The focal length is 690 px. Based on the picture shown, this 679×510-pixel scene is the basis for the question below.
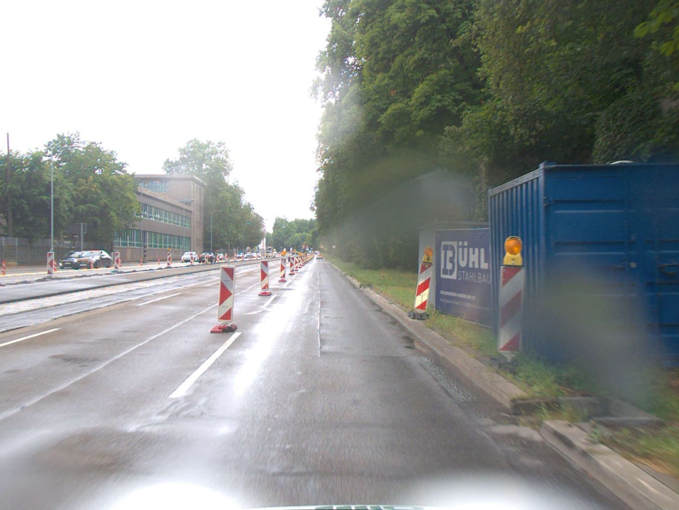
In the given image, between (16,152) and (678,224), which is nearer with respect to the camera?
(678,224)

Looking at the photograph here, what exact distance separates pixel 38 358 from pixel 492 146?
44.4 ft

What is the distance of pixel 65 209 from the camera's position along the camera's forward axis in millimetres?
69154

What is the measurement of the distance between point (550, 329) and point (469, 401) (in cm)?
160

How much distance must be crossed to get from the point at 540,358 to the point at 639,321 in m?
1.27

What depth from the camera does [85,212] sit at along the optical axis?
73187 millimetres

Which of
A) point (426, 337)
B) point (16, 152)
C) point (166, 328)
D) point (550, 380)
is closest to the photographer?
point (550, 380)

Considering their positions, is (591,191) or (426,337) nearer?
(591,191)

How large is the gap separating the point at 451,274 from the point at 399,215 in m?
29.9

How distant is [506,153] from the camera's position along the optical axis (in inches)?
758

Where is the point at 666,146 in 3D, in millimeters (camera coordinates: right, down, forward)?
(5973, -1878, 12545)

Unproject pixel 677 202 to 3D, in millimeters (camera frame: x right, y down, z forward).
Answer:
(4084, -605, 8298)

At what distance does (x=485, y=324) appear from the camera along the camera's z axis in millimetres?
13265

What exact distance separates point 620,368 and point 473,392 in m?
1.70

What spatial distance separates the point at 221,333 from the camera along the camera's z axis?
1335cm

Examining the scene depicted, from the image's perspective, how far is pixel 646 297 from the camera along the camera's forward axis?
27.1 feet

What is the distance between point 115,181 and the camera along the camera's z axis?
261 ft

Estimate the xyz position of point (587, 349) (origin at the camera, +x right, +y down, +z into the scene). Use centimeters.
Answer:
(297, 108, 822)

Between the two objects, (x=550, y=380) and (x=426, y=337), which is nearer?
(x=550, y=380)

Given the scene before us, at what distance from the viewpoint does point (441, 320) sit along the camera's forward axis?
13562 millimetres

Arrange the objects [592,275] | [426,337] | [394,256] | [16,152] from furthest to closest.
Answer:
[16,152]
[394,256]
[426,337]
[592,275]

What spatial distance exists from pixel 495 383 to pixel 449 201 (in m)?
15.9

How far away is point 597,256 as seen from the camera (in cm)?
825
